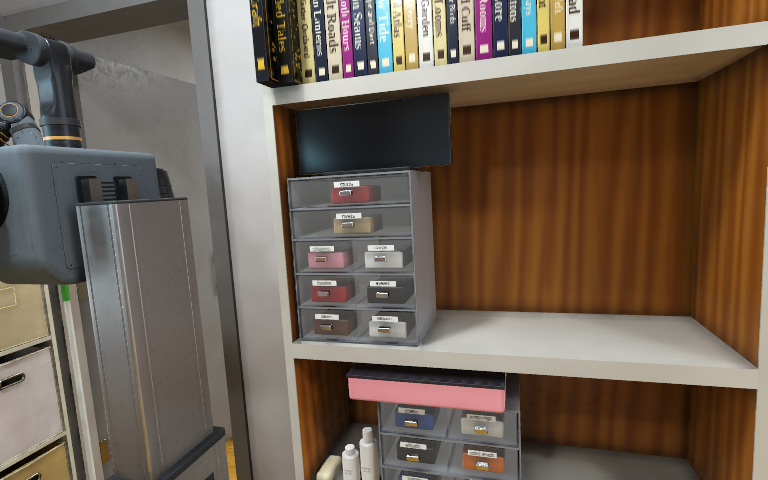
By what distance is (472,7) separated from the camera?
0.828 metres

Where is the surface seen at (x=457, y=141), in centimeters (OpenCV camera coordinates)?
(19.5, -26.2, 115.6)

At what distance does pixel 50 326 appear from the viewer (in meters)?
1.439

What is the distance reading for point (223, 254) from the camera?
1.412 metres

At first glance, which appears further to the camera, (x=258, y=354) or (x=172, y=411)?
(x=258, y=354)

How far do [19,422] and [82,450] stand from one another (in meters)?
0.522

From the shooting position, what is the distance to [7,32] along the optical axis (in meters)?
0.763

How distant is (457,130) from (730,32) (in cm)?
58.0

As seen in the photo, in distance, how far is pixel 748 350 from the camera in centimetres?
79.3

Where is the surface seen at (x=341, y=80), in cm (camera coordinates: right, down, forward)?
(-8.8, -33.2, 90.5)

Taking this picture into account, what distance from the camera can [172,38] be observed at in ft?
8.125

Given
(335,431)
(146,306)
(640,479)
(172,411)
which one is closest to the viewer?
(146,306)

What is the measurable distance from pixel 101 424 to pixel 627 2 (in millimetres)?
2388

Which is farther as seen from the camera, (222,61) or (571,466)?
(222,61)

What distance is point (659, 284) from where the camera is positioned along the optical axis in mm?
1063

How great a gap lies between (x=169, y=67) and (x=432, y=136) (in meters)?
2.143

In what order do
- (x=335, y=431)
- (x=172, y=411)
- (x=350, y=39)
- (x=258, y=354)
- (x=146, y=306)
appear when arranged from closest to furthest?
(x=146, y=306), (x=172, y=411), (x=350, y=39), (x=335, y=431), (x=258, y=354)

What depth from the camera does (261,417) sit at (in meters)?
1.468

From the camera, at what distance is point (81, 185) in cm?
77.6

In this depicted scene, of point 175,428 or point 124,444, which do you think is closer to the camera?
point 124,444

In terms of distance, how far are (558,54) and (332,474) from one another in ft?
3.491

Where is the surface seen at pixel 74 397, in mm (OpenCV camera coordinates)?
(-1240, 631, 1744)

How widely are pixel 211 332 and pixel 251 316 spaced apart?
3.925ft
